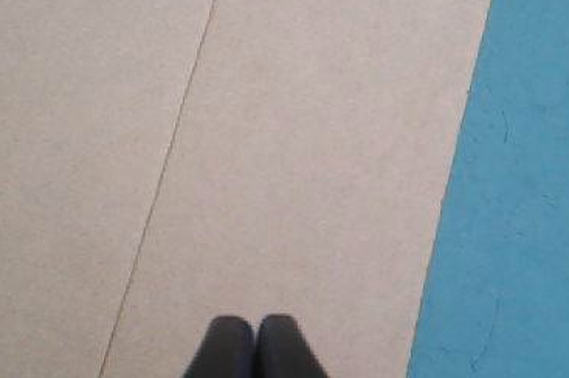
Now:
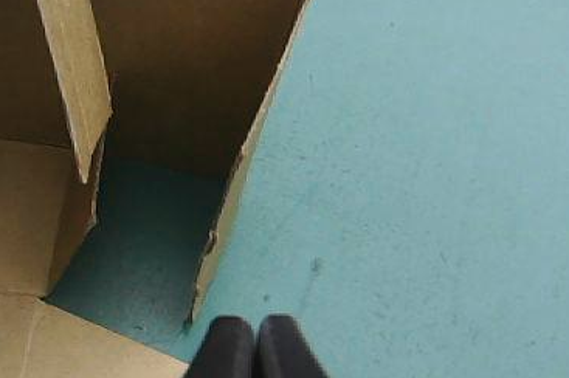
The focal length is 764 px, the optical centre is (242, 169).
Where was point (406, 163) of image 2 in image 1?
out of view
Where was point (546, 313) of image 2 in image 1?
out of view
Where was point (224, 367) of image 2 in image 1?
on the gripper
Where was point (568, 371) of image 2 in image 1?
out of view
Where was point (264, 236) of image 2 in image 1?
out of view
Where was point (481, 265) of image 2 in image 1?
out of view
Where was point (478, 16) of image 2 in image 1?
out of view
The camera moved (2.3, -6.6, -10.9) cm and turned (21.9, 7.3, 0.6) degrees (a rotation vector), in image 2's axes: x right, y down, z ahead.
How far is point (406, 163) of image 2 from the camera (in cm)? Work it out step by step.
In image 1: out of view, so can't triangulate
Depth ≈ 50.7 cm
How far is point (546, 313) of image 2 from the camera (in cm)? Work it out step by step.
In image 1: out of view, so can't triangulate
Depth ≈ 46.5 cm
